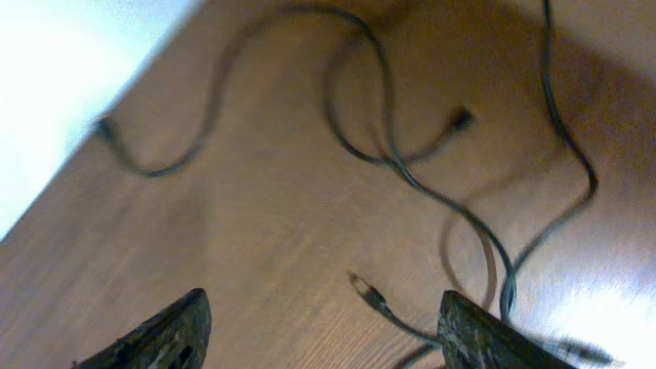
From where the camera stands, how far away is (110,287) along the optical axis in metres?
0.352

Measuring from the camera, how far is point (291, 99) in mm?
358

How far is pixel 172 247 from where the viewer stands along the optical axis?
1.145 feet

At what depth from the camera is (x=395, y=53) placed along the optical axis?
34.9 cm

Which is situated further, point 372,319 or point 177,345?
point 372,319

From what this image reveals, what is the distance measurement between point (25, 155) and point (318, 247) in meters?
0.327

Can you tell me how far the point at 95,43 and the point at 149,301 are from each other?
0.889ft

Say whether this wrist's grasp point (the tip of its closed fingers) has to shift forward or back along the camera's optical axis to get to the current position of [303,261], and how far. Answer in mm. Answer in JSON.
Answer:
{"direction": "forward", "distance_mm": 228}

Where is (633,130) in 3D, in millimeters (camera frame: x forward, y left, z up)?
(296, -277, 47)

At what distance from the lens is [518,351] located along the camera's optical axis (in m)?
0.060

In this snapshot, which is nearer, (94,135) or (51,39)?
(51,39)

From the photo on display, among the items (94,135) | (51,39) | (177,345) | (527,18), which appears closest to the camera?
(177,345)

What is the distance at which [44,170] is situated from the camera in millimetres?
378

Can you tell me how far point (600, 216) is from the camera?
0.287 metres

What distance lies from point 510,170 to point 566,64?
4.72 inches

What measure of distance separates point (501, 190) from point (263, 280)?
24.0 cm

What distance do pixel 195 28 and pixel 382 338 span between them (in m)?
0.401

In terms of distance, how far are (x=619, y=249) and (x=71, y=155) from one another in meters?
0.571

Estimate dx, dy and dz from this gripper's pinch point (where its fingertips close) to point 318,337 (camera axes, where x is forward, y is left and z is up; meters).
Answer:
(0.212, 0.006, -0.108)

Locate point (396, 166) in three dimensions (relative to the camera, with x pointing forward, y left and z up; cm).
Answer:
(32.5, -7.0, 1.6)

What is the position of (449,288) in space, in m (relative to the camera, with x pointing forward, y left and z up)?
(0.296, -0.111, -0.094)

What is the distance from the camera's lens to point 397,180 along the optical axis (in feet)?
1.058

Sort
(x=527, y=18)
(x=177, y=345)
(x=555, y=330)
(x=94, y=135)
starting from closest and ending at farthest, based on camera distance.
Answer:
(x=177, y=345) < (x=555, y=330) < (x=527, y=18) < (x=94, y=135)

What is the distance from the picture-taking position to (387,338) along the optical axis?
29.6cm

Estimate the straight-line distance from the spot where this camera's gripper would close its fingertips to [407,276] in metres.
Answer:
0.228

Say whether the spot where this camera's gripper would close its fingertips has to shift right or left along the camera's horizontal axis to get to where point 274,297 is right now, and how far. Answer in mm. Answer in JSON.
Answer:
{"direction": "left", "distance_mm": 49}

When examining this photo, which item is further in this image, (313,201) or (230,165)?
(230,165)
